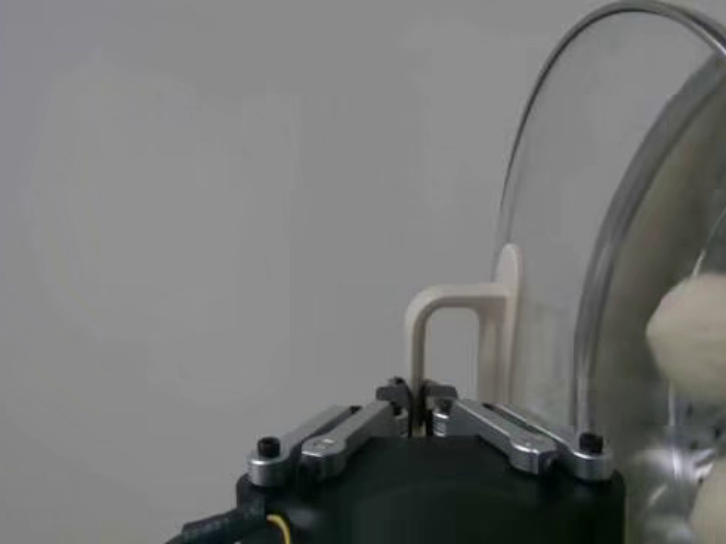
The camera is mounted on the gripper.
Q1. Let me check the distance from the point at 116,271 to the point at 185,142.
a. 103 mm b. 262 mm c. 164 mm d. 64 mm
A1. c.

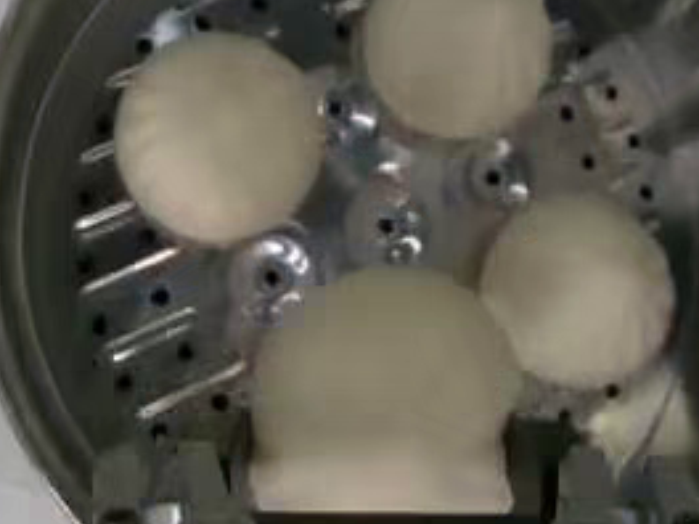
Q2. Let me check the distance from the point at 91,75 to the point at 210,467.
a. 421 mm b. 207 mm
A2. b.

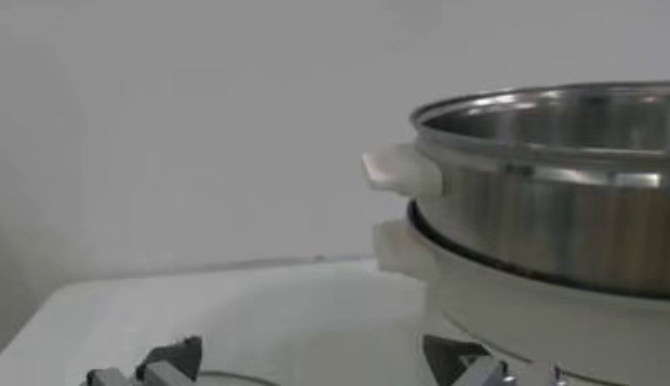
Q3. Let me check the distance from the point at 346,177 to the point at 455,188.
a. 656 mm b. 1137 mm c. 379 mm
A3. c.

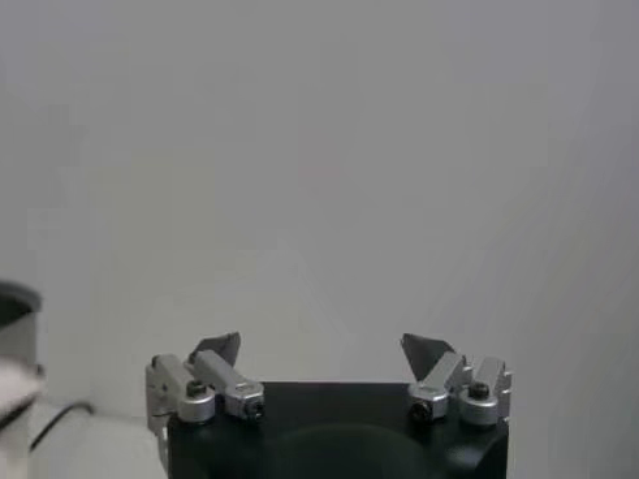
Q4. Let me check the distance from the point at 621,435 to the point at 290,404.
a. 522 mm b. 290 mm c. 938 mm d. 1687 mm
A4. a.

